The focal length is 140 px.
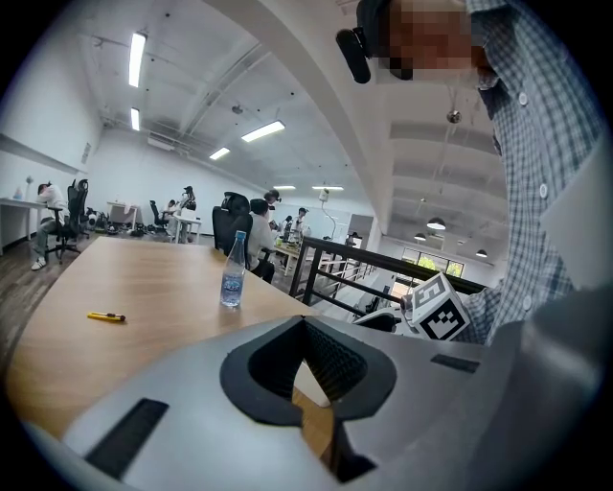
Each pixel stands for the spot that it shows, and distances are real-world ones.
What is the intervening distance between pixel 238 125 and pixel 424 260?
26.855 feet

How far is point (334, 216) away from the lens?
524.7 centimetres

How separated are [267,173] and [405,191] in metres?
5.602

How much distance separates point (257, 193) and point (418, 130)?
5.965 metres

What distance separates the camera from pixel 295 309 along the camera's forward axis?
50.1cm

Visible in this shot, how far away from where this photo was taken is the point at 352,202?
5.067 metres

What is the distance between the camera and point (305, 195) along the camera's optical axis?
5477mm

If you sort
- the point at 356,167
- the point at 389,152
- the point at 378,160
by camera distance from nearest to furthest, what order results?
1. the point at 356,167
2. the point at 378,160
3. the point at 389,152

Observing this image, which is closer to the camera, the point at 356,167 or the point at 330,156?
the point at 356,167

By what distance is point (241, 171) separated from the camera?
18.538 feet

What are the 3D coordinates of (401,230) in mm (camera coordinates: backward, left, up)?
(-5383, -4081, 619)

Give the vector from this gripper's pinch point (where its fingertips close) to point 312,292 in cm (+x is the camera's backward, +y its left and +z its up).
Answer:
(-102.8, -5.9, -32.5)

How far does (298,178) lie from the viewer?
5.625 metres

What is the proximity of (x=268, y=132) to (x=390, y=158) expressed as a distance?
2.905 meters

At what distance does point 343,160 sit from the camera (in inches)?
155.27

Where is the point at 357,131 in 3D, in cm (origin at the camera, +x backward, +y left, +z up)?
(-123.1, -55.6, 118.6)

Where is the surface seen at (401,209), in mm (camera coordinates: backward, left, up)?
(-5288, -4066, 1500)

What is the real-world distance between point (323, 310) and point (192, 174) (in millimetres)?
5855

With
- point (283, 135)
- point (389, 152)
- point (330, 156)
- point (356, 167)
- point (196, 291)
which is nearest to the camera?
point (196, 291)

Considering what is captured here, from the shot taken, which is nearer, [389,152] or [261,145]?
[389,152]

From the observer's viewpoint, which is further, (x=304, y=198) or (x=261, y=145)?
(x=304, y=198)

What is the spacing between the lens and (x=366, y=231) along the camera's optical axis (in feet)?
16.072

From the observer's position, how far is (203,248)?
0.925 meters

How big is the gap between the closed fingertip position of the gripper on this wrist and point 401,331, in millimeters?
168

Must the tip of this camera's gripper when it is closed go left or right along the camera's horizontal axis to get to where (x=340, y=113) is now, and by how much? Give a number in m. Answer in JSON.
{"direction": "right", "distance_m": 0.305}

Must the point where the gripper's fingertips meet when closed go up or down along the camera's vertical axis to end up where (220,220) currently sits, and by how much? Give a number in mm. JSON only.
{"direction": "up", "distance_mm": 282}

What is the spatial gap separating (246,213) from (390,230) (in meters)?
6.069
